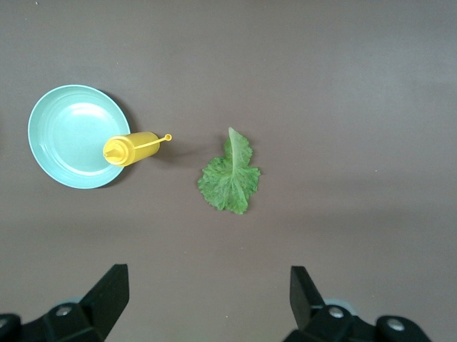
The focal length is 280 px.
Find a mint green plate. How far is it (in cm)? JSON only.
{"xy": [75, 117], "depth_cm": 53.4}
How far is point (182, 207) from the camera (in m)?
0.575
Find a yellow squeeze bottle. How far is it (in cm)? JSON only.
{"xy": [123, 149], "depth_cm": 39.9}
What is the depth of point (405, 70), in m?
0.514
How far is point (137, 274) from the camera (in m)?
0.607
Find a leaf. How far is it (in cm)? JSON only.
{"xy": [229, 181], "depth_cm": 54.8}
